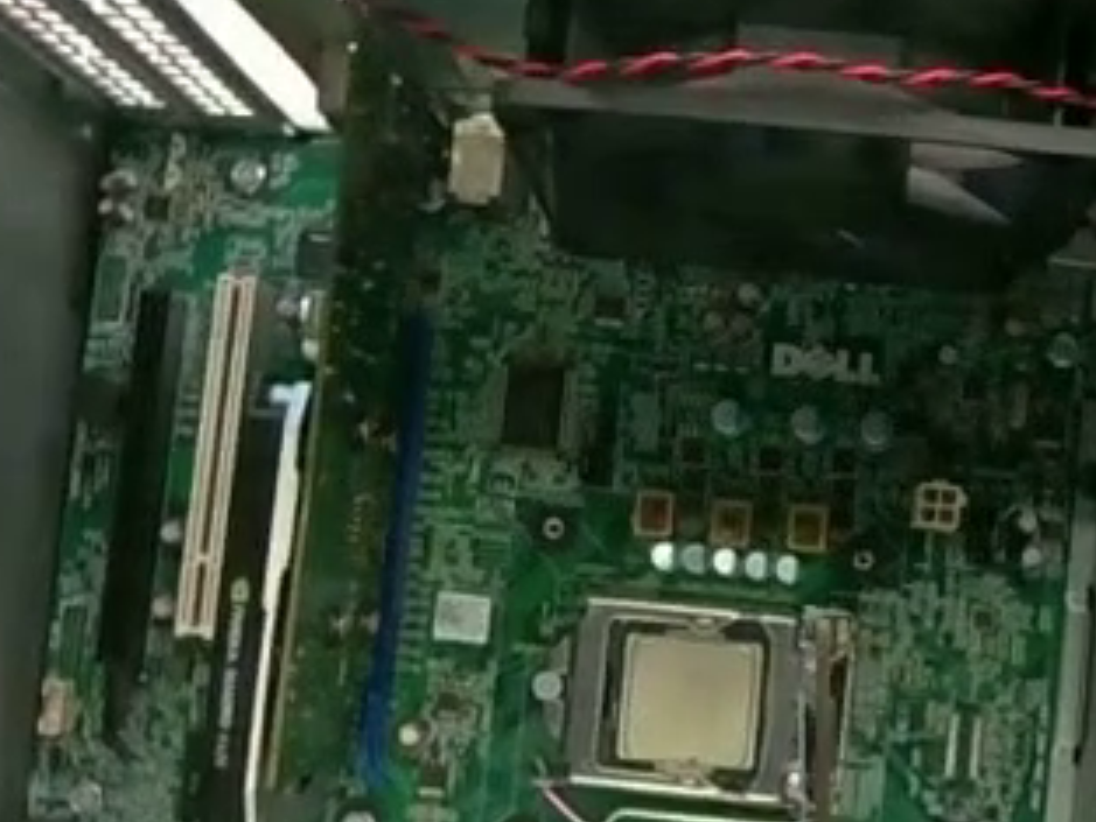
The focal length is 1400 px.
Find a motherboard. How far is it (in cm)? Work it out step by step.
Location: (477, 540)
Endpoints: (57, 569), (1068, 718)
Size in pixels = √((1068 − 57)² + (718 − 569)²) = 1022 px
Real size ≈ 24.7 cm
Depth = focal length × real size / size in pixels = 1400 × 24.7 / 1022 = 33.8 cm
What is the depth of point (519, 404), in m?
0.335
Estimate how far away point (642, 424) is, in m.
0.336
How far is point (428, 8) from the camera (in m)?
0.216
